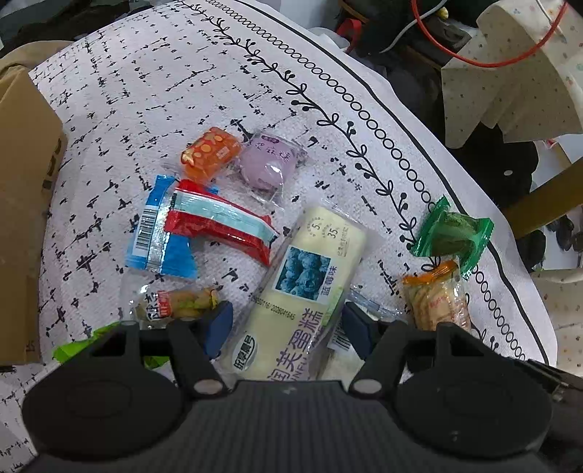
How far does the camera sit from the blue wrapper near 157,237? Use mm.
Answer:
141
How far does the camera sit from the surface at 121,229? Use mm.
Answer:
154
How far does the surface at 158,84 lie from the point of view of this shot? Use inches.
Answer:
7.8
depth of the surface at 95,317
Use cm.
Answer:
13.5
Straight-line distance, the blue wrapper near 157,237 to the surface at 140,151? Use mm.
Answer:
82
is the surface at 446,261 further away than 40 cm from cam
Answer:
no
